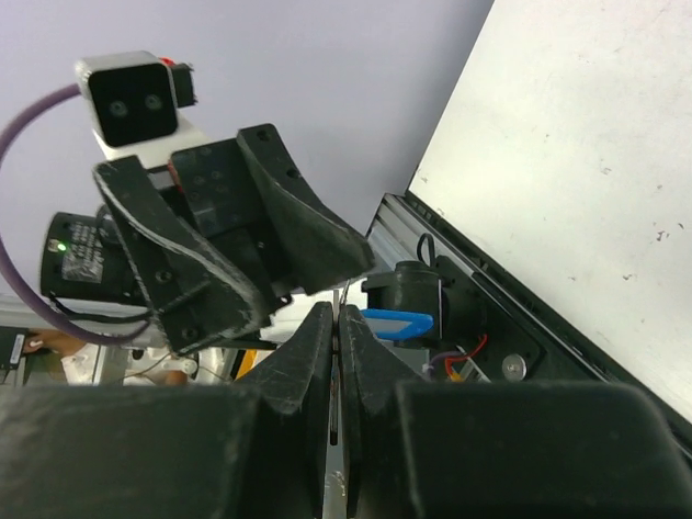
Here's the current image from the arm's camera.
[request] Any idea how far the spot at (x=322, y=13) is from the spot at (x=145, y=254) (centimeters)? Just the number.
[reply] 48.6
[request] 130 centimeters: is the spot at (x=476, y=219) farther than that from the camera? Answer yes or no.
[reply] no
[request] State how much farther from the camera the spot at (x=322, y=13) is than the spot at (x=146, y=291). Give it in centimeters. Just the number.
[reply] 36.3
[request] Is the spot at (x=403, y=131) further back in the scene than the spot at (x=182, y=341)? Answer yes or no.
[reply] yes
